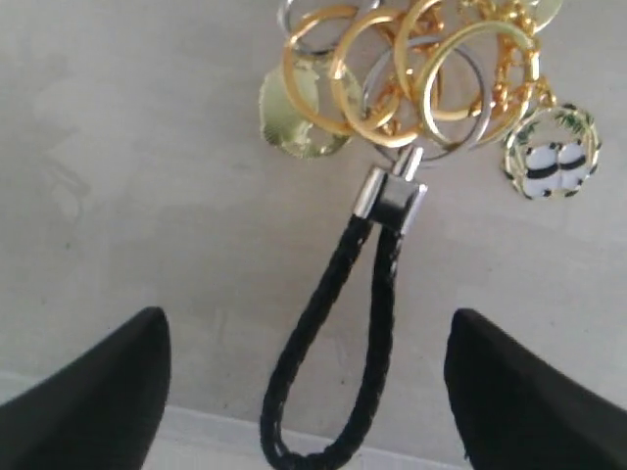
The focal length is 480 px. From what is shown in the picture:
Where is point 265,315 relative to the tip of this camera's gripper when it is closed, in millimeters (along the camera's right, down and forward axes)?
(-14, -1, 28)

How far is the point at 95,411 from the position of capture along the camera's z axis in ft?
0.265

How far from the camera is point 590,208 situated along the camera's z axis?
0.145 m

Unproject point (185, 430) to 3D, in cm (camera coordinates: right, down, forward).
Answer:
(-4.0, 6.8, 15.4)

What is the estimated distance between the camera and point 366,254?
0.146 meters

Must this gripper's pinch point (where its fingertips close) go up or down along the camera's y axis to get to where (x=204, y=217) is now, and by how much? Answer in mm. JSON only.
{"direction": "up", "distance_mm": 31}

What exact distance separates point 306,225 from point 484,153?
56mm

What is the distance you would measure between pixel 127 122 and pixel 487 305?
12.0cm

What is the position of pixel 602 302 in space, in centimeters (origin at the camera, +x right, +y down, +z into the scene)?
(8.9, 2.7, 15.0)

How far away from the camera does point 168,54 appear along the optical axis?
0.136 meters

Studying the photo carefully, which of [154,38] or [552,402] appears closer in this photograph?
[552,402]

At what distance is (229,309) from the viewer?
14.8cm

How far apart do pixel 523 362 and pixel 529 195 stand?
0.217 feet

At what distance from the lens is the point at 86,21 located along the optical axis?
134mm

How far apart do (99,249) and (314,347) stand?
0.071 metres

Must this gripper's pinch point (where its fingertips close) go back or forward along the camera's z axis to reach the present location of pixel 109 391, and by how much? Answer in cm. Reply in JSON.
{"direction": "back", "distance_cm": 3.4}

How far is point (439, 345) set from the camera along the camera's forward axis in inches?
5.95

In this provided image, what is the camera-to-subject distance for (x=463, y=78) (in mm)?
137

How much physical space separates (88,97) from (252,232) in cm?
6.0

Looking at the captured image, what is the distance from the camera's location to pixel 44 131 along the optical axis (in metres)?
0.138

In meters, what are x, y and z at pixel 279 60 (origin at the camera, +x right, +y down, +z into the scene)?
(-0.009, -0.043, 0.136)

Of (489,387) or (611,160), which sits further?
(611,160)

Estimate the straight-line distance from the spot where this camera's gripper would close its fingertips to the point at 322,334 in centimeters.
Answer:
3.0

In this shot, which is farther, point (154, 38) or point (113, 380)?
point (154, 38)
